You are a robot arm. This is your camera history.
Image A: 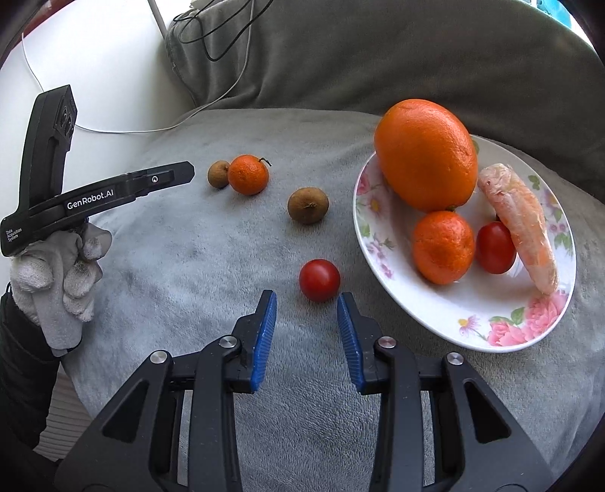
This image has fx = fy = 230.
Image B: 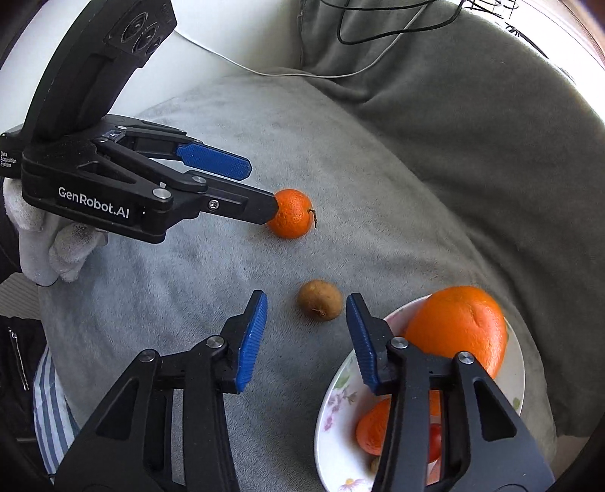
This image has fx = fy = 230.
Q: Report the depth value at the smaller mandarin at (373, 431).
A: Approximately 3.6 in
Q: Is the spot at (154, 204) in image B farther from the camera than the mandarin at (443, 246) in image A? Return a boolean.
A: False
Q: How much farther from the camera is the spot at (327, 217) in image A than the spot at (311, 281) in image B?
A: 0.9 in
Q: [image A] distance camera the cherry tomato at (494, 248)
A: Approximately 4.1 in
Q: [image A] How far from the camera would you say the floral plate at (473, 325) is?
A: Approximately 3.5 in
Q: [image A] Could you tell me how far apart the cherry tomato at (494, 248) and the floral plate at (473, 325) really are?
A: Approximately 1.9 in
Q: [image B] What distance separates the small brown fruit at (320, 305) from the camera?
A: Approximately 5.4 in
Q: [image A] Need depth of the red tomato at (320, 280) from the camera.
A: Approximately 5.0 in
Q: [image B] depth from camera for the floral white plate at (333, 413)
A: Approximately 4.0 in
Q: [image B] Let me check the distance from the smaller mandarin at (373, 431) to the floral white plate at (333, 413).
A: Approximately 1.0 in
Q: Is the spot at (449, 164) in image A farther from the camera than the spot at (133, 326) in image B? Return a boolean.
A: False
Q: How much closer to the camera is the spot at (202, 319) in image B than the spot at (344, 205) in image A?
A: 1.2 in
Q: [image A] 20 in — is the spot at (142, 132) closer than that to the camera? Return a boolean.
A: True
